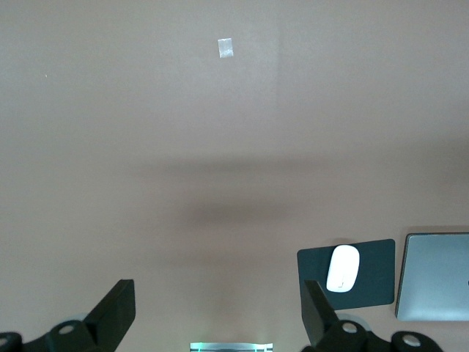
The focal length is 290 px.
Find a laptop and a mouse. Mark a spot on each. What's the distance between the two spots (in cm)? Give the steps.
Laptop: at (436, 274), depth ≈ 60.8 cm
Mouse: at (343, 268), depth ≈ 59.2 cm
Offset in the image plane ≈ 20.9 cm
Depth offset = 60.8 - 59.2 = 1.6 cm
Distance = √(offset in the image plane² + depth offset²) = √(20.9² + 1.6²) = 21.0 cm
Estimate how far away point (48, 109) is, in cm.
52.7
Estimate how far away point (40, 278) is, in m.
0.63
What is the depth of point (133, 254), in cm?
60.7
